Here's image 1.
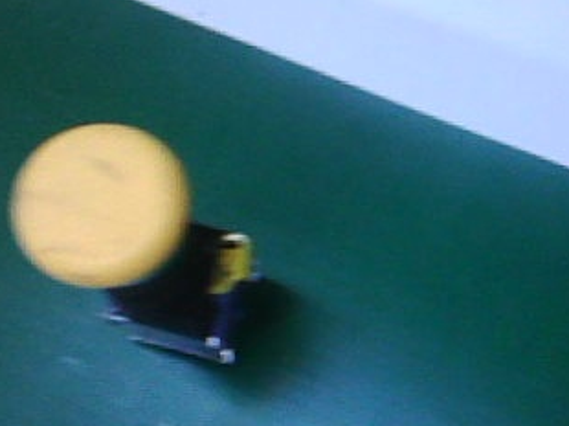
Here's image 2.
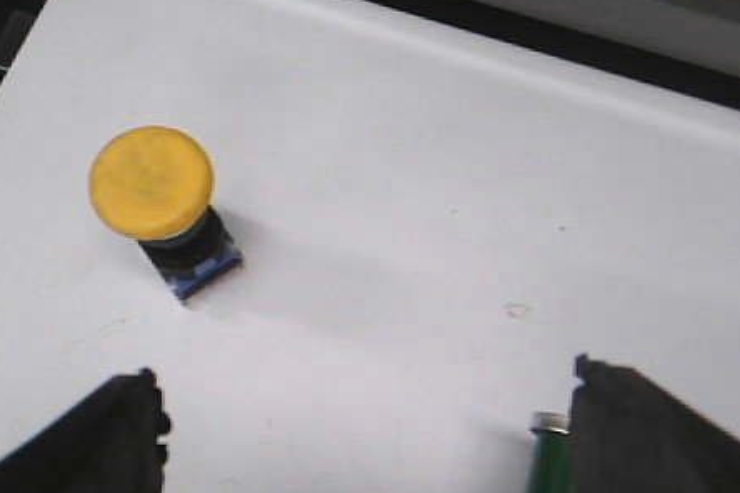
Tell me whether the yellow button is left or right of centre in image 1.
left
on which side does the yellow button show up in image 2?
left
